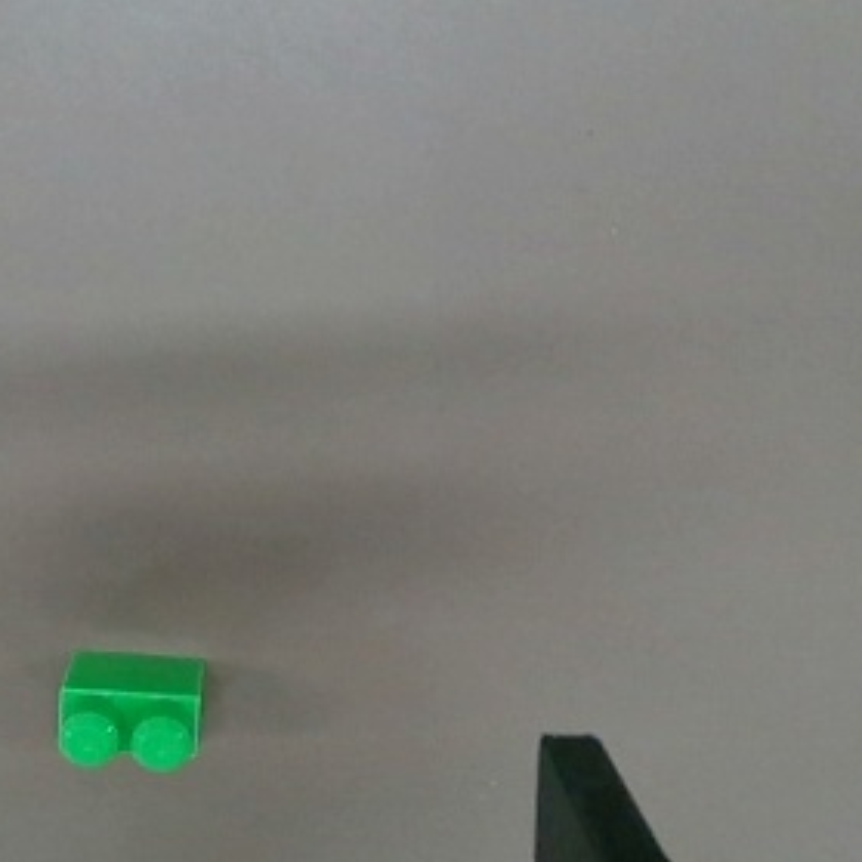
Q: Which side edge of the frame is the green brick at column 122, row 702 closest to: right or left?
A: Left.
Q: If this photo were rotated 90 degrees clockwise, would the green brick at column 122, row 702 end up nearer the top or bottom?
A: Top.
